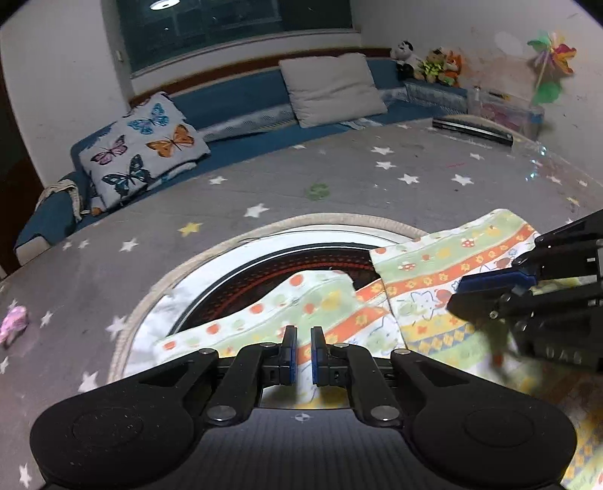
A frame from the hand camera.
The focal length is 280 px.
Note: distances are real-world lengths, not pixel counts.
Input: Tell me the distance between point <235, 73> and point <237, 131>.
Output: 57.8 cm.
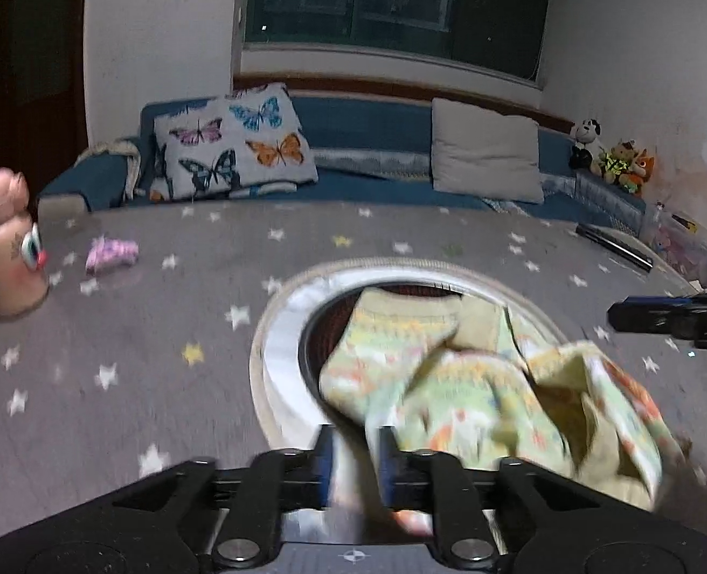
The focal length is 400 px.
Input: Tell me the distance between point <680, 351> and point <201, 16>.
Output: 211.6 cm.
